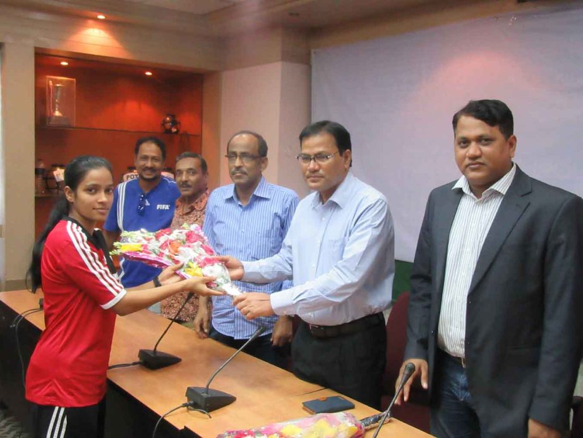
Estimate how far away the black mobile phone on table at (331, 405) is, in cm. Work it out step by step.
Endpoints: (304, 409), (352, 402)
Actual span ≈ 16.3 cm
Apparent span = √((352 − 304)² + (409 − 402)²) = 49 px
Focal length ≈ 550 px
Distance from the camera = focal length × actual span ÷ apparent span = 550 × 16.3 ÷ 49 = 183.0 cm
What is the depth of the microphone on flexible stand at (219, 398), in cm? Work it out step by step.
Endpoints: (185, 394), (264, 329)
Actual span ≈ 34.8 cm
Apparent span = √((264 − 185)² + (394 − 329)²) = 102 px
Distance from the camera = focal length × actual span ÷ apparent span = 550 × 34.8 ÷ 102 = 187.6 cm
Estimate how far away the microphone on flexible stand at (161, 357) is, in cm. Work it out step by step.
Endpoints: (194, 294), (138, 359)
Actual span ≈ 35.4 cm
Apparent span = √((194 − 138)² + (359 − 294)²) = 86 px
Distance from the camera = focal length × actual span ÷ apparent span = 550 × 35.4 ÷ 86 = 226.4 cm
